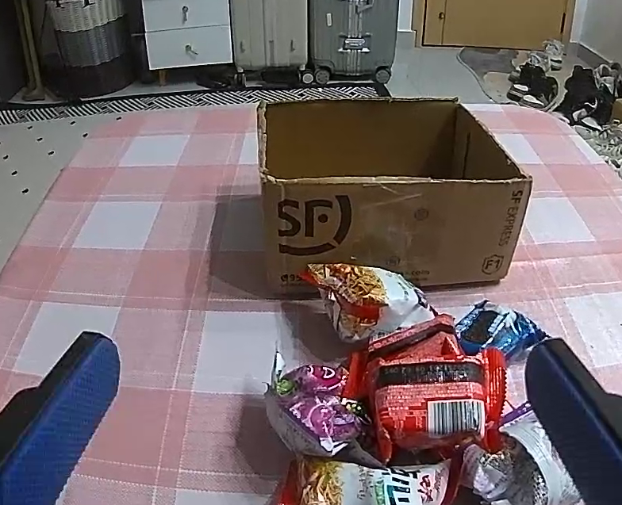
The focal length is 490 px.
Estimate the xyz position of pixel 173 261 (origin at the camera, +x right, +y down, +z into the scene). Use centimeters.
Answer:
(-15.0, 1.1, 51.8)

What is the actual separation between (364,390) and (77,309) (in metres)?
0.31

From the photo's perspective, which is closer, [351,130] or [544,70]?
[351,130]

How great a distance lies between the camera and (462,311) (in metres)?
0.46

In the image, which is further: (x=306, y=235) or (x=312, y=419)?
(x=306, y=235)

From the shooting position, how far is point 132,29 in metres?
2.38

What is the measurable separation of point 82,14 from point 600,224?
243.0cm

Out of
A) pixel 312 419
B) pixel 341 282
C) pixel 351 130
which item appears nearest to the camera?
pixel 312 419

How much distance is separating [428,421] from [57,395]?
23.2 cm

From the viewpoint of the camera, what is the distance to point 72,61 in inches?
87.44

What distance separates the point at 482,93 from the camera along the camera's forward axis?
2.40m

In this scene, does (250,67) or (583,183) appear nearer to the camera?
(583,183)

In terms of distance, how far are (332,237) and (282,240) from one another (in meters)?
0.04

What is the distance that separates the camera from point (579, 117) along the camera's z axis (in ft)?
6.56

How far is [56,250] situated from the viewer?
0.53m

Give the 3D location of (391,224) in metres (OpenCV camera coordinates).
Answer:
(0.073, -0.025, 0.439)

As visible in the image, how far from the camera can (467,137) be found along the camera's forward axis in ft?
1.78

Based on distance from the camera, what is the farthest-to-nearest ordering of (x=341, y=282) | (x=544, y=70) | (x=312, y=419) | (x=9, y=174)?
1. (x=544, y=70)
2. (x=9, y=174)
3. (x=341, y=282)
4. (x=312, y=419)

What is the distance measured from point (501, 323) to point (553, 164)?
0.41 meters

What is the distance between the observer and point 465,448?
288 mm

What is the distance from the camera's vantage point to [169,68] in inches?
96.82

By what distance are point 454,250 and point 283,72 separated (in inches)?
88.66

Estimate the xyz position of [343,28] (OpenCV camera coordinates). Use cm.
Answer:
(16.5, -113.8, 229.9)
